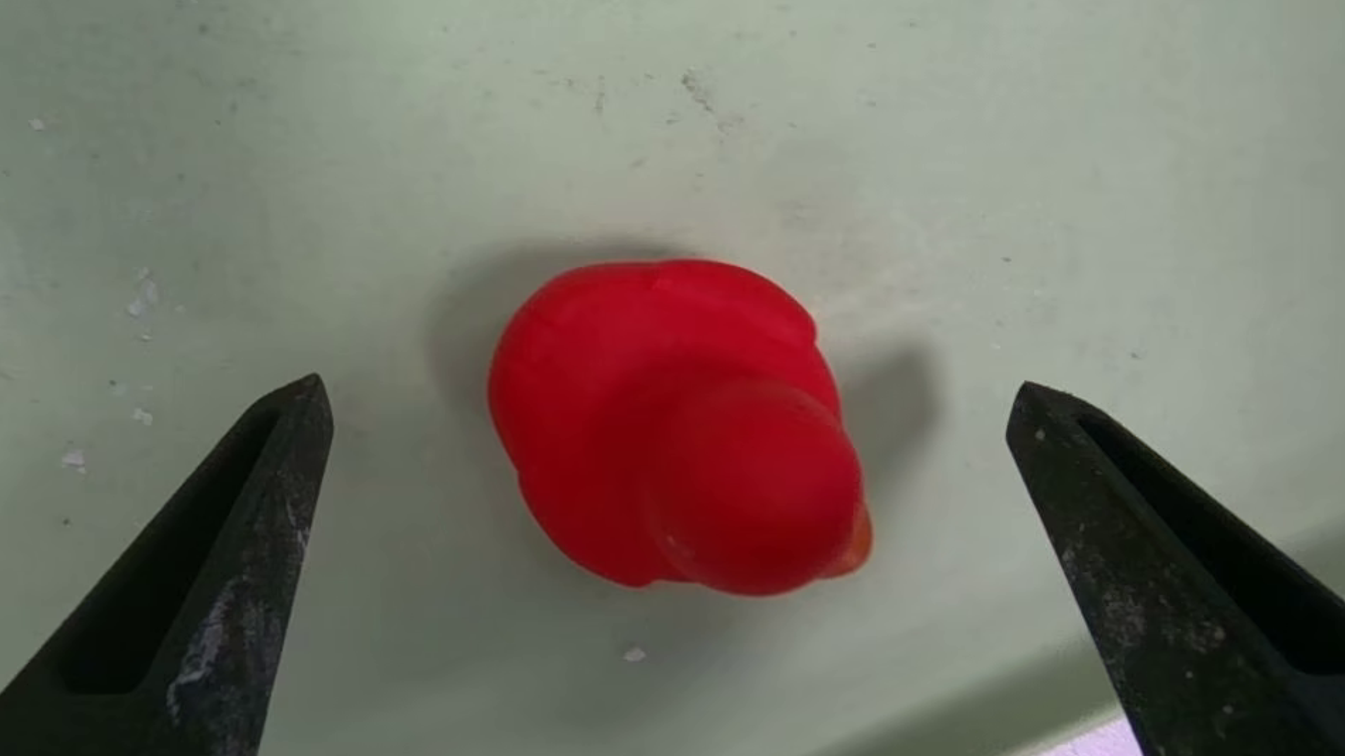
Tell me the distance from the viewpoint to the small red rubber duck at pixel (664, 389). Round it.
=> Close to 12 cm.
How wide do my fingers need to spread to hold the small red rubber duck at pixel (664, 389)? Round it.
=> Close to 4 cm.
